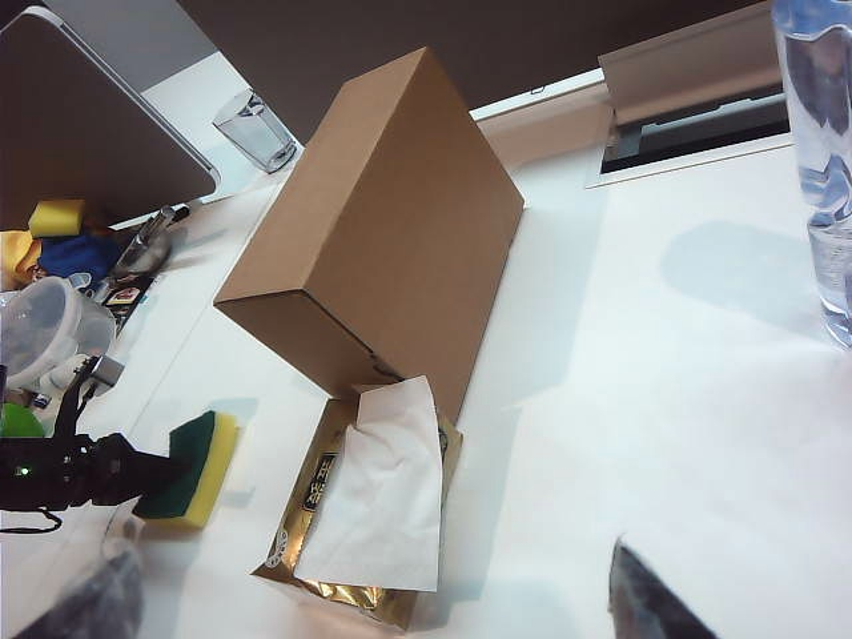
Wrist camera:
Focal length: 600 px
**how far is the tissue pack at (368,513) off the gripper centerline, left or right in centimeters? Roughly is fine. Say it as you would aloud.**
Left: four centimetres

